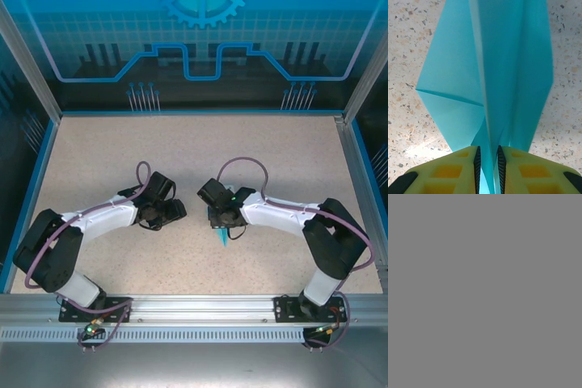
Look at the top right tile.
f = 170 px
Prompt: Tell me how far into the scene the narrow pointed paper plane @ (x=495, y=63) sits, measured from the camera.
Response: The narrow pointed paper plane @ (x=495, y=63) appears at a camera distance of 12 cm.

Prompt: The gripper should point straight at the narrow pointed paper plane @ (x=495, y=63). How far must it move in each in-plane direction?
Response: Centering the claw on the narrow pointed paper plane @ (x=495, y=63) means moving it 0 cm right and 4 cm up.

